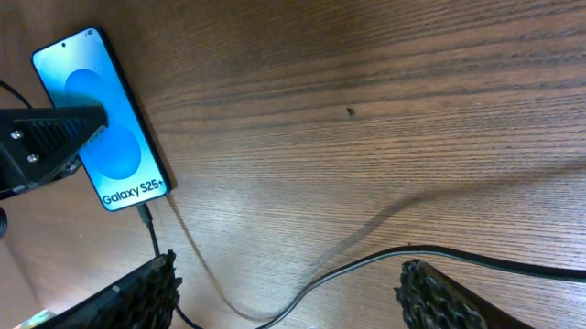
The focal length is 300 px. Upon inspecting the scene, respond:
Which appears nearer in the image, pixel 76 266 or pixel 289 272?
pixel 289 272

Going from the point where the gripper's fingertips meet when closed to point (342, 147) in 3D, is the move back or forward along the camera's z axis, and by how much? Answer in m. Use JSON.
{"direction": "forward", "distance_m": 0.085}

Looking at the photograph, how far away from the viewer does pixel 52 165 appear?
24.3 cm

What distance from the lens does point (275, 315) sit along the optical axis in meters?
0.273

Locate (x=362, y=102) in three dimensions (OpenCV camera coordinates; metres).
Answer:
(0.040, -0.034, 0.165)

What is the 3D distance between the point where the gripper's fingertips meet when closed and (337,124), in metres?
0.104

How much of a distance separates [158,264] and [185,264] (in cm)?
26.5

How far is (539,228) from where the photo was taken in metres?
0.142

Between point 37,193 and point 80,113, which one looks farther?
point 37,193

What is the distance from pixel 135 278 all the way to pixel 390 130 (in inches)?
5.38

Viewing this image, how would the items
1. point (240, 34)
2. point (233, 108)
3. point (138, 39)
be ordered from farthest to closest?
point (138, 39), point (233, 108), point (240, 34)

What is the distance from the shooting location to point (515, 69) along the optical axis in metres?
0.126

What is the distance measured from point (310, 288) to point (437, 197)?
0.126m

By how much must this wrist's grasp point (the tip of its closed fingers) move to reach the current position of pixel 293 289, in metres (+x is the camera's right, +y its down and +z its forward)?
(0.003, 0.070, 0.153)

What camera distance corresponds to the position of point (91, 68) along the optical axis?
262mm

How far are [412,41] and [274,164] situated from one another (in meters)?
0.116

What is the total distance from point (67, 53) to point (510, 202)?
0.350 meters

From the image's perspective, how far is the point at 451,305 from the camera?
6.7 centimetres

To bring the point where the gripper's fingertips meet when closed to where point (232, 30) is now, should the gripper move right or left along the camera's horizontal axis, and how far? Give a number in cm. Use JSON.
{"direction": "left", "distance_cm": 3.7}

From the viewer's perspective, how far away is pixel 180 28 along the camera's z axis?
212 mm

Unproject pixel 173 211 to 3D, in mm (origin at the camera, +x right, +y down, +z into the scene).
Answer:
(-118, 49, 299)

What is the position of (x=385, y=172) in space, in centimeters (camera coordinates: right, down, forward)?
(5.5, 0.5, 17.2)

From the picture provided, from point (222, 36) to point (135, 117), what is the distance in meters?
0.124

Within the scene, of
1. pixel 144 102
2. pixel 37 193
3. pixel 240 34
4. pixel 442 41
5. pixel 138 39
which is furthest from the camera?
pixel 37 193

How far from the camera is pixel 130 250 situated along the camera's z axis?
382 mm

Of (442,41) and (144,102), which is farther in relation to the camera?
(144,102)

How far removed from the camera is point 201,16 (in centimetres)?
19.9
